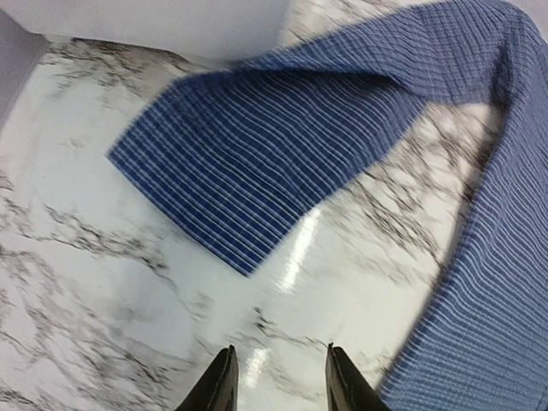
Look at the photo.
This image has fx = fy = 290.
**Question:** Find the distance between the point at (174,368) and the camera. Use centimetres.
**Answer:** 15.7cm.

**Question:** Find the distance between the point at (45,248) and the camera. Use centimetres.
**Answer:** 15.3cm.

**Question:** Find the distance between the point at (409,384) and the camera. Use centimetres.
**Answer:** 17.4cm.

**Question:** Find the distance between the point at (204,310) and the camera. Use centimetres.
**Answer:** 16.4cm.

